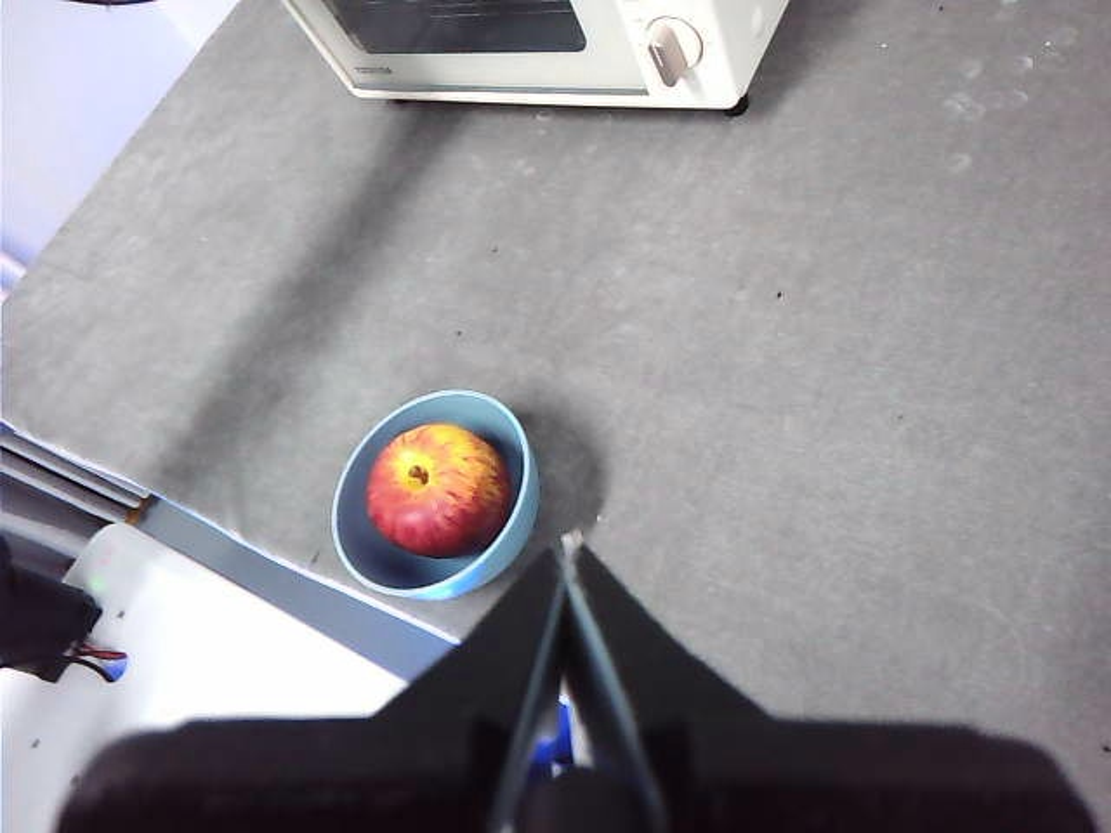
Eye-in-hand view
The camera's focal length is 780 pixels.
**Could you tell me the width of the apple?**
Around 7.7 cm across.

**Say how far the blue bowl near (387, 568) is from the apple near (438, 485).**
I get 6.2 cm.

